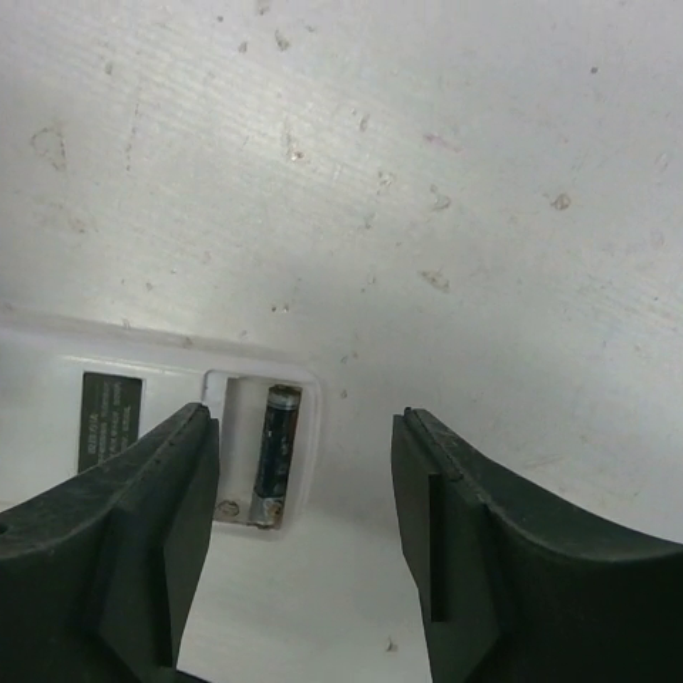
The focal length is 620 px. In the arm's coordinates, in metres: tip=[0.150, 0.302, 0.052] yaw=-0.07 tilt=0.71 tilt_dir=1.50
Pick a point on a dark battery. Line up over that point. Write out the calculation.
Dark battery: pixel (281, 423)
Spot straight below the gripper: (305, 385)
Error right in the image ≈ -0.007 m
Error up in the image ≈ -0.011 m
Image right, in the arm's axes = (cos(yaw), sin(yaw)) = (cos(-0.07), sin(-0.07)) = (0.998, -0.070)
Image up, in the arm's axes = (-sin(yaw), cos(yaw)) = (0.070, 0.998)
Move = error right * image right + error up * image up = -0.007 * (0.998, -0.070) + (-0.011) * (0.070, 0.998) = (-0.008, -0.010) m
New position = tip + move = (0.150, 0.302) + (-0.008, -0.010) = (0.142, 0.292) m
Distance to move = sqrt((-0.008)^2 + (-0.010)^2) = 0.013 m
Lined up to begin with (within 0.02 m)? 0.013 < 0.02, so yes
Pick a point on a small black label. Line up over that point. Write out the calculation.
Small black label: pixel (108, 433)
Spot straight below the gripper: (305, 385)
Error right in the image ≈ -0.057 m
Error up in the image ≈ -0.013 m
Image right, in the arm's axes = (cos(yaw), sin(yaw)) = (cos(-0.07), sin(-0.07)) = (0.998, -0.070)
Image up, in the arm's axes = (-sin(yaw), cos(yaw)) = (0.070, 0.998)
Move = error right * image right + error up * image up = -0.057 * (0.998, -0.070) + (-0.013) * (0.070, 0.998) = (-0.058, -0.009) m
New position = tip + move = (0.150, 0.302) + (-0.058, -0.009) = (0.092, 0.293) m
Distance to move = sqrt((-0.058)^2 + (-0.009)^2) = 0.059 m
Lined up to begin with (within 0.02 m)? 0.059 >= 0.02, so no
